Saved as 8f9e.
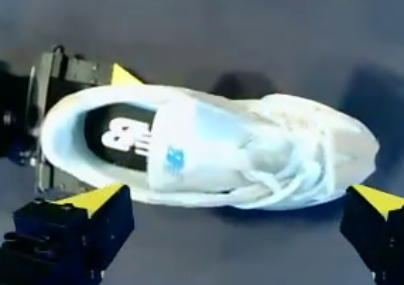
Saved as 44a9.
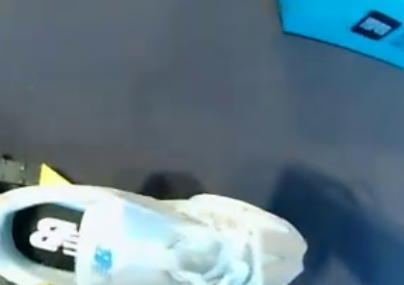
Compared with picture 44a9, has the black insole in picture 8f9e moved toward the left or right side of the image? right
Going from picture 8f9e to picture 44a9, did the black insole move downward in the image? yes
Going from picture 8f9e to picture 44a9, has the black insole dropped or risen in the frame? dropped
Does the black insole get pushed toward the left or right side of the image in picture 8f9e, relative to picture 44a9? right
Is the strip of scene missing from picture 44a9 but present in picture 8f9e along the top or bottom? bottom
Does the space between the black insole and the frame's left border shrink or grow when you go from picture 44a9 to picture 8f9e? grow
